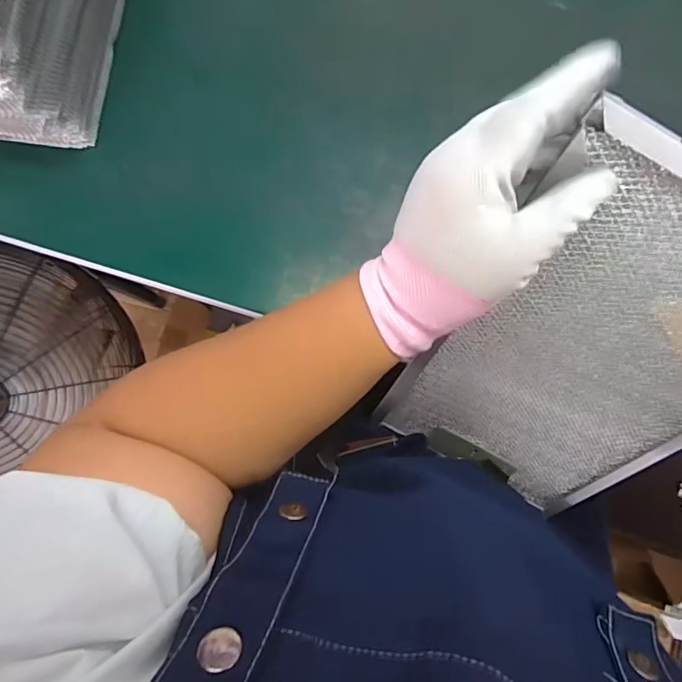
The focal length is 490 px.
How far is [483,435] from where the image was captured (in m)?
0.438

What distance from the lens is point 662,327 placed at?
0.945ft

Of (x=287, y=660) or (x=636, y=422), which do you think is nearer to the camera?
(x=287, y=660)

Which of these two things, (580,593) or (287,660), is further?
(580,593)

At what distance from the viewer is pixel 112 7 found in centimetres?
47.3

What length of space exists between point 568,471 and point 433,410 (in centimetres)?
13.0

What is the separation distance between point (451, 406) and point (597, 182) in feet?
0.793

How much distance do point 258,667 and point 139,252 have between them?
1.205 feet

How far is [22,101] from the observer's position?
0.391m

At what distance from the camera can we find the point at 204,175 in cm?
46.5

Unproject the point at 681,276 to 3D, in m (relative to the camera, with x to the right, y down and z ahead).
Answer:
(0.191, -0.035, 0.261)

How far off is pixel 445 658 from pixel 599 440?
0.885ft

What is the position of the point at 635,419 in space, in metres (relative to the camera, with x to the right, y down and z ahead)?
(0.222, 0.060, 0.350)

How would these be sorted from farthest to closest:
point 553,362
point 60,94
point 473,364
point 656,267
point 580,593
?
point 60,94, point 473,364, point 553,362, point 656,267, point 580,593

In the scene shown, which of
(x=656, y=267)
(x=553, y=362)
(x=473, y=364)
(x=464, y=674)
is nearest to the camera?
(x=464, y=674)

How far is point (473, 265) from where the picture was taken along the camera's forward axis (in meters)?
0.225

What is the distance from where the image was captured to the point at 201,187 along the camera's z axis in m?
0.465

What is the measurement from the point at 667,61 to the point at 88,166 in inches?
21.22

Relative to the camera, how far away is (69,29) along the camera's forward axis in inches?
16.55

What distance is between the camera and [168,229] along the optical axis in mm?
454

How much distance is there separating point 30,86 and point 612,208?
0.419m

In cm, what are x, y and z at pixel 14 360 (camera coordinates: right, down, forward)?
(-46.2, 3.1, 73.7)

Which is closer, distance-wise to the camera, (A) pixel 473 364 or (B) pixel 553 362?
(B) pixel 553 362
